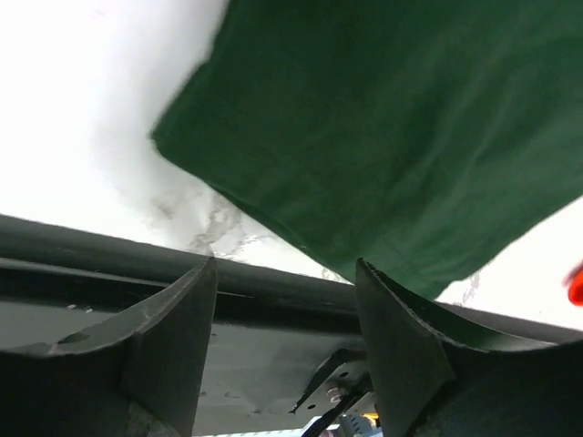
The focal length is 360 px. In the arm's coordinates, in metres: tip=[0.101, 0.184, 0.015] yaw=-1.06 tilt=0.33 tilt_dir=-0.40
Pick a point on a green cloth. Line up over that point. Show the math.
Green cloth: pixel (404, 136)
Spot straight below the gripper: (278, 250)
Gap right in the image ≈ 0.048 m
Gap up in the image ≈ 0.050 m
Image right, in the arm's axes = (cos(yaw), sin(yaw)) = (cos(-1.06), sin(-1.06)) = (0.489, -0.872)
Image up, in the arm's axes = (-sin(yaw), cos(yaw)) = (0.872, 0.489)
Move = gap right · image right + gap up · image up = 0.048 · (0.489, -0.872) + 0.050 · (0.872, 0.489) = (0.067, -0.017) m
New position = tip + move = (0.101, 0.184) + (0.067, -0.017) = (0.168, 0.167) m
Length of the move = √(0.067² + (-0.017)²) = 0.069 m
Already lined up (within 0.02 m)? 0.069 ≥ 0.02, so no
